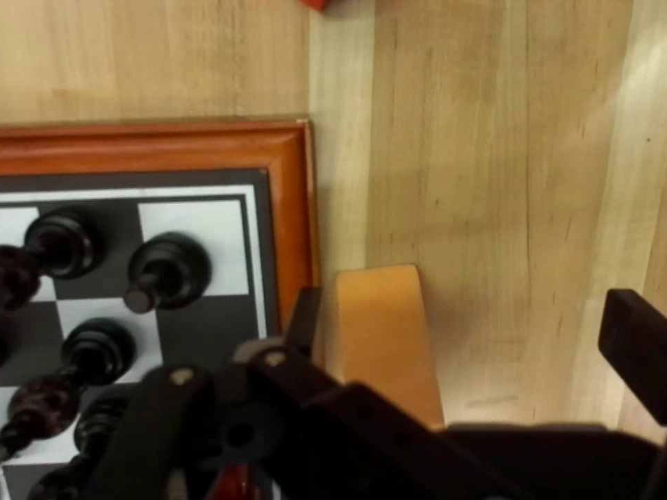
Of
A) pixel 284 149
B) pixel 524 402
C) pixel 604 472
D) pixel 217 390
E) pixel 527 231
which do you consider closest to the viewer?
pixel 604 472

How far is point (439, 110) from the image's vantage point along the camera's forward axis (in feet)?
0.71

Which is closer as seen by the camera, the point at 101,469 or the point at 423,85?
the point at 101,469

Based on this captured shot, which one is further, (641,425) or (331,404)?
(641,425)

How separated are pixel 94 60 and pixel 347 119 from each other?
10.7 centimetres

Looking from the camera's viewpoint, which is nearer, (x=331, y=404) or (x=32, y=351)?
(x=331, y=404)

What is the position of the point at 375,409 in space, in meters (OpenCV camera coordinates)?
(0.008, 0.028, 0.090)

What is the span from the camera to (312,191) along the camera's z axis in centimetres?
21.5

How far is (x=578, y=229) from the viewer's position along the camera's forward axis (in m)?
0.23

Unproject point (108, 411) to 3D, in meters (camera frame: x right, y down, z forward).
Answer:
(-0.097, 0.070, 0.229)

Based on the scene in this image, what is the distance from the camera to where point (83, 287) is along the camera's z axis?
22.0cm

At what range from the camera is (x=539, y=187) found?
0.22m

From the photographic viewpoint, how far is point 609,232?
22.6 centimetres

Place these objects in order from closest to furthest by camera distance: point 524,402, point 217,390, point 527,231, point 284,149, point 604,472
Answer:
point 604,472, point 217,390, point 284,149, point 527,231, point 524,402

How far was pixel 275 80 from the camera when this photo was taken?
217mm

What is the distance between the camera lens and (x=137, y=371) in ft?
0.76

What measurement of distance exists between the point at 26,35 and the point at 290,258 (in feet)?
0.46

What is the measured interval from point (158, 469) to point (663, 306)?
0.24m

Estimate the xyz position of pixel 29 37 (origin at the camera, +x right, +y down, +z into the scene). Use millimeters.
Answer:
(-124, -87, 218)

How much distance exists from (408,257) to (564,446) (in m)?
0.15

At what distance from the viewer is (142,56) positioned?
0.22 m

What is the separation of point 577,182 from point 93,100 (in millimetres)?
213

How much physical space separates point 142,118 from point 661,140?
0.741 feet
